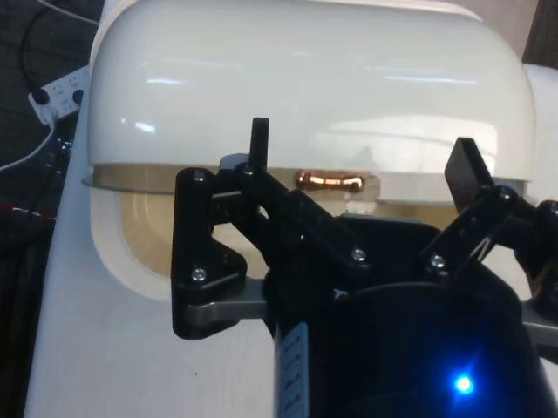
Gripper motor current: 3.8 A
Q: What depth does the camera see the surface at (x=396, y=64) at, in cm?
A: Roughly 34.9 cm.
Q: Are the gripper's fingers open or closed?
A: The gripper is open, with its two fingers spread wide apart.
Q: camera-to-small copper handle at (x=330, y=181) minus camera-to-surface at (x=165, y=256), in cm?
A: Roughly -21.0 cm.
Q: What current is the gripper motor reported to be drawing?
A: The gripper motor is reported to be drawing 3.8 A.
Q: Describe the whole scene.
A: A black two-fingered gripper with a lit blue light is in front of a glossy cream container with a rounded lid and a shiny copper-coloured handle. The container sits on a white surface, and the lid is partly open, showing a tan interior. A white power strip with cables is off to the left, over a dark floor.
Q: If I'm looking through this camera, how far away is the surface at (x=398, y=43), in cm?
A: Roughly 35.3 cm.
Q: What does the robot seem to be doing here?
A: It seems to be reaching for the handle on a cream container's lid, perhaps to open or close it.
